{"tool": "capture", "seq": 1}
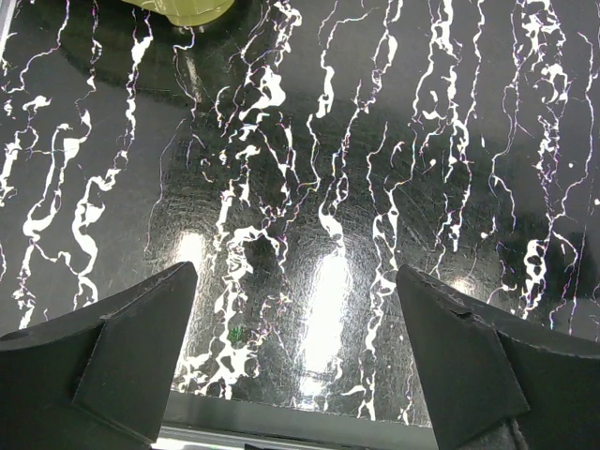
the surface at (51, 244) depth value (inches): 12.5
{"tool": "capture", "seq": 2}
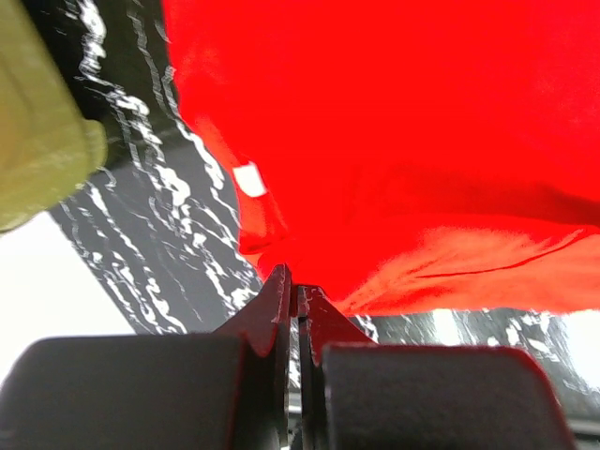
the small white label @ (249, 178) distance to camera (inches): 11.9
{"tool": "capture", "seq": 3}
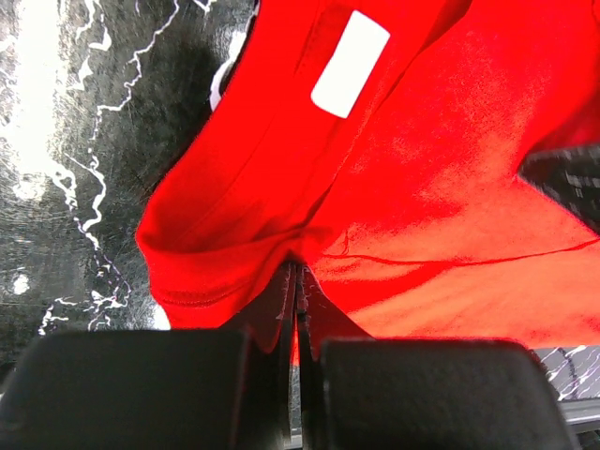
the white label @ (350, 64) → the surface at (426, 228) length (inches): 3.1
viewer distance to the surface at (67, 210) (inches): 4.4
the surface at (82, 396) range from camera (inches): 1.2
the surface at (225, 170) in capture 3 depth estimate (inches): 4.6
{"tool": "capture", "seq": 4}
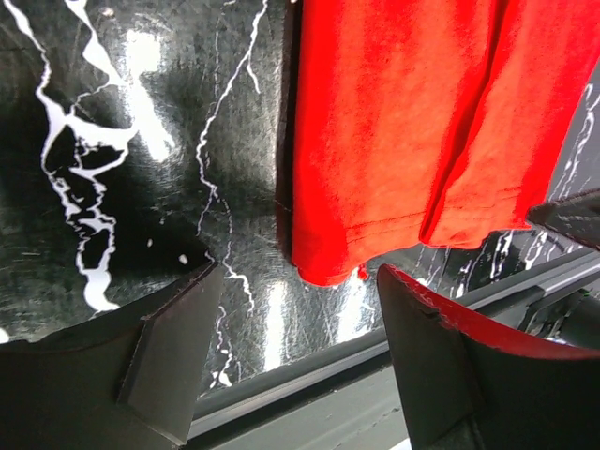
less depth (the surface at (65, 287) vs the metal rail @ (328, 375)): surface at (65, 287)
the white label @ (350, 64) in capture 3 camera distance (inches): 4.3
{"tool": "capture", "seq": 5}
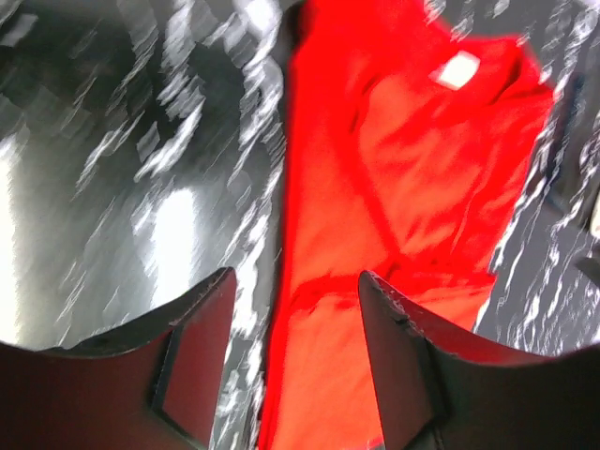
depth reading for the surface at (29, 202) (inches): 7.6
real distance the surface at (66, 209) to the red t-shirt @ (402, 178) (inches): 9.2
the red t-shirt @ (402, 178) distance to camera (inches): 11.6
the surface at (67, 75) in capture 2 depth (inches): 13.2
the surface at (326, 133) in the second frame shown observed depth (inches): 10.5
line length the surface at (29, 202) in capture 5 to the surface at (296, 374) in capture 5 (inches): 9.0
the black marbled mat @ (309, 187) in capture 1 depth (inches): 13.7
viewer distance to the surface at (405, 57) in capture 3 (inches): 4.6
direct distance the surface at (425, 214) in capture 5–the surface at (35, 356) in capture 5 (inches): 12.2
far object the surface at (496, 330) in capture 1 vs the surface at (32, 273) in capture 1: surface at (32, 273) in capture 1
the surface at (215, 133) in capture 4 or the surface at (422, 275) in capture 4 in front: surface at (215, 133) in capture 4
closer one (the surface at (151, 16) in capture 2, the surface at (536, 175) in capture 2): surface at (536, 175) in capture 2
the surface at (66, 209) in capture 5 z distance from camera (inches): 7.9
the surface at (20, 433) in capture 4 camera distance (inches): 2.0
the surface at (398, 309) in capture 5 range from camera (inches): 3.9
